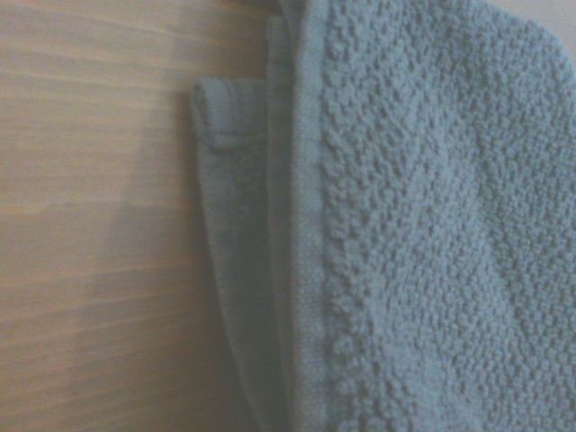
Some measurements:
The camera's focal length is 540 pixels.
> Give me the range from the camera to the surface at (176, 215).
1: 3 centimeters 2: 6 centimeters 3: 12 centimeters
3
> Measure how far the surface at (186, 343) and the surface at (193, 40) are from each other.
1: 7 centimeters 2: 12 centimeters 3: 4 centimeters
1
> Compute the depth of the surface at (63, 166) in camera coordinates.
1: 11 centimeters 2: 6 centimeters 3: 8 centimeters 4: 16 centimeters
1
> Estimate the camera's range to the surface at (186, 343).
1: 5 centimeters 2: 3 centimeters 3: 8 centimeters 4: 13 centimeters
4
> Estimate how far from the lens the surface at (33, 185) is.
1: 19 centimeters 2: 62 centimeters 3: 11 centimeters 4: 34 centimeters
3
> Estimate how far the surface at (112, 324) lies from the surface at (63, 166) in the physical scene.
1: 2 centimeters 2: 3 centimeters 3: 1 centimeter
2
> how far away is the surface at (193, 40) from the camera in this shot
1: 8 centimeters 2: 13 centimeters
2
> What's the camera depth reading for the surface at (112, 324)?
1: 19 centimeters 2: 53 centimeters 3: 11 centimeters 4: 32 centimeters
3
